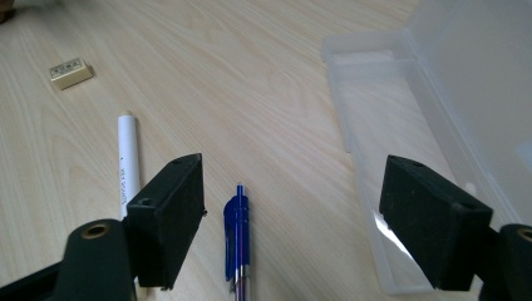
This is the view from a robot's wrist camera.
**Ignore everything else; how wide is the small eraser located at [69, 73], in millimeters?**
The small eraser located at [69, 73] is approximately 24 millimeters in width.

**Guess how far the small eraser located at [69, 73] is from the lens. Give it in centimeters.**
The range from the camera to the small eraser located at [69, 73] is 25.7 centimeters.

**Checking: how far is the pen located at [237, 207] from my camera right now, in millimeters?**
The pen located at [237, 207] has a depth from the camera of 173 millimeters.

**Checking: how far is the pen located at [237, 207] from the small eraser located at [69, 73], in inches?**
The distance from the pen located at [237, 207] to the small eraser located at [69, 73] is 8.6 inches.

